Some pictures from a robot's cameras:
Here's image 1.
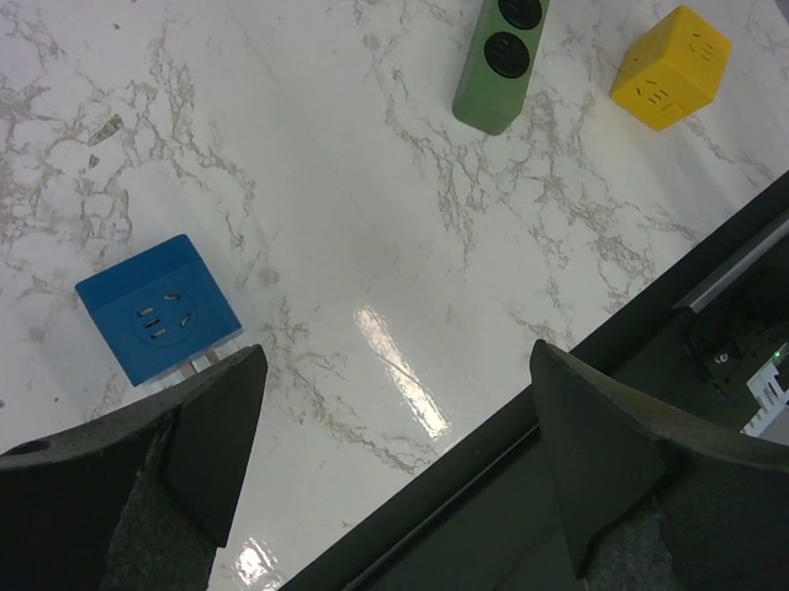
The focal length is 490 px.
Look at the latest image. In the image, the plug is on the left.
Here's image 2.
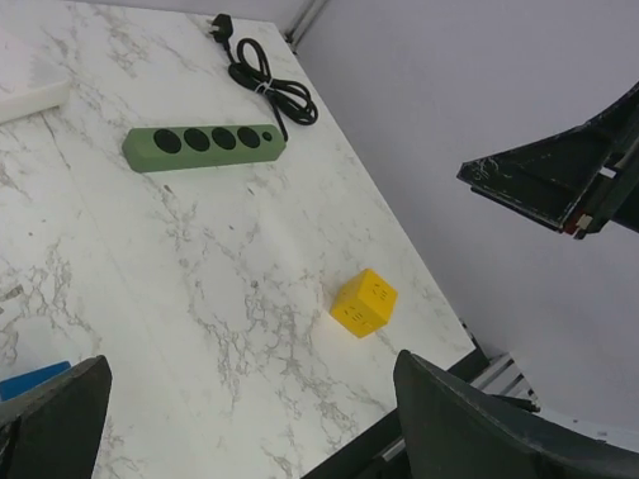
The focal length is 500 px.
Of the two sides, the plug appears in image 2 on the left.
